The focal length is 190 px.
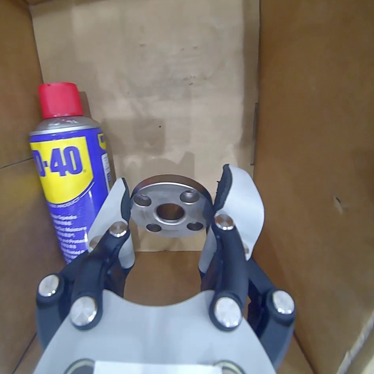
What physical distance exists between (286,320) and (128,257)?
0.226 ft

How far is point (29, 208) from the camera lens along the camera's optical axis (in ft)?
0.488

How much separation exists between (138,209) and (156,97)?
123 millimetres

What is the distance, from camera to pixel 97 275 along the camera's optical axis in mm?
68

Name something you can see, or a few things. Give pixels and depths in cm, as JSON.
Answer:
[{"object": "round metal flange", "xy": [171, 213], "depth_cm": 12.9}]

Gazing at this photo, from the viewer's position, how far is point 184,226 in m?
0.130

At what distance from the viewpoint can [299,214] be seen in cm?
14.5

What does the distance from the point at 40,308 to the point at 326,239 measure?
149 millimetres

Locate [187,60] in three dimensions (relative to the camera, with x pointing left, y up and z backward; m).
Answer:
(-0.001, 0.121, -0.176)

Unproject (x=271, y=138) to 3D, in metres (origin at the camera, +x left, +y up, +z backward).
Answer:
(-0.076, 0.043, -0.176)

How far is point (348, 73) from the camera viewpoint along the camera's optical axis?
9.2cm

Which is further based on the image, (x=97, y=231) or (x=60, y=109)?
(x=60, y=109)

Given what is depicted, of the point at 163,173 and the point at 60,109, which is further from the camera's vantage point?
the point at 163,173

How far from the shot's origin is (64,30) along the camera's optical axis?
15.7cm

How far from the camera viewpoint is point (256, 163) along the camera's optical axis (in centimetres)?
21.3

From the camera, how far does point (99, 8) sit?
0.504ft

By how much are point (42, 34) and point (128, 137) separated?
13.1 centimetres

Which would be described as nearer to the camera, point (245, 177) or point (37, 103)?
point (245, 177)
